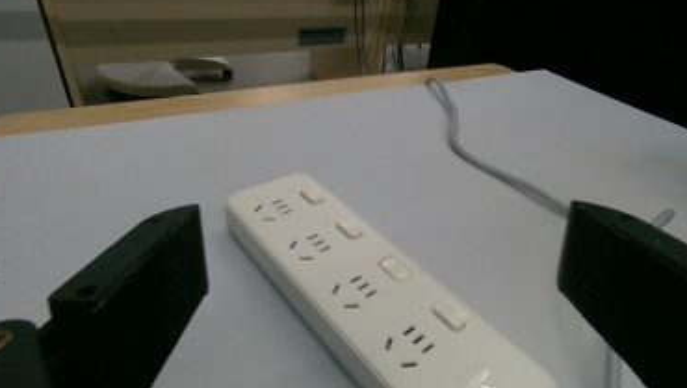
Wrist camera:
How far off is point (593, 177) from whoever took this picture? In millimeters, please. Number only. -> 422
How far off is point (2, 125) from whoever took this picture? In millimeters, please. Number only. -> 415
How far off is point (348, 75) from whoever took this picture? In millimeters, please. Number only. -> 1912
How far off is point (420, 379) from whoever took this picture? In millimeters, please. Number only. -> 186
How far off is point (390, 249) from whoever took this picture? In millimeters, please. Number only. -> 254
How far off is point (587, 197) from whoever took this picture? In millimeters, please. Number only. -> 386
